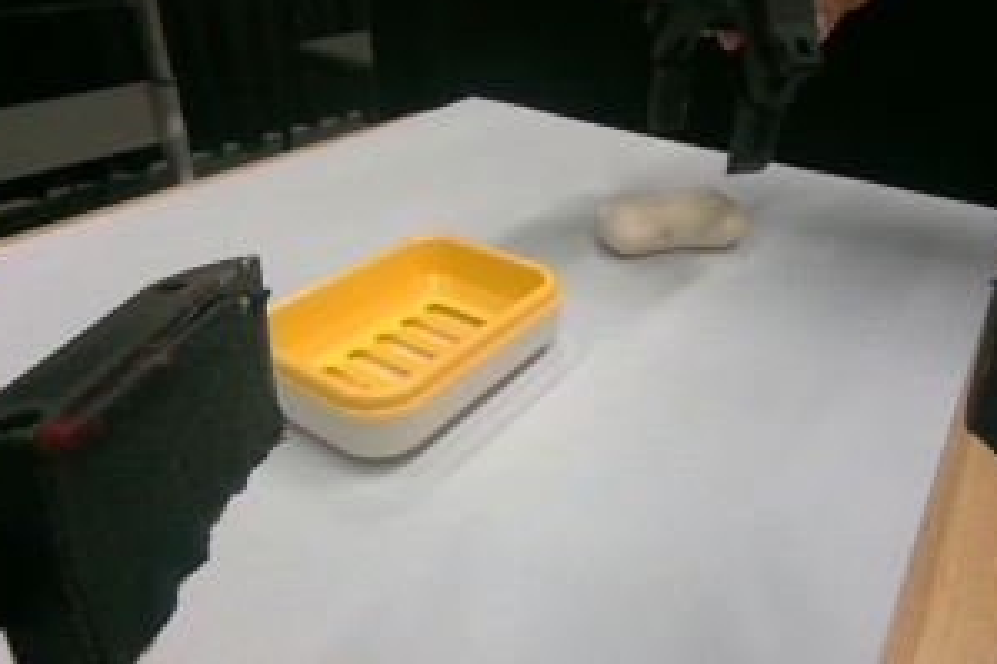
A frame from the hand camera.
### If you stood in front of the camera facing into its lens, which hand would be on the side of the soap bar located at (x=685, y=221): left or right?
left

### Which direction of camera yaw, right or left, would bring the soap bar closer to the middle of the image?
right

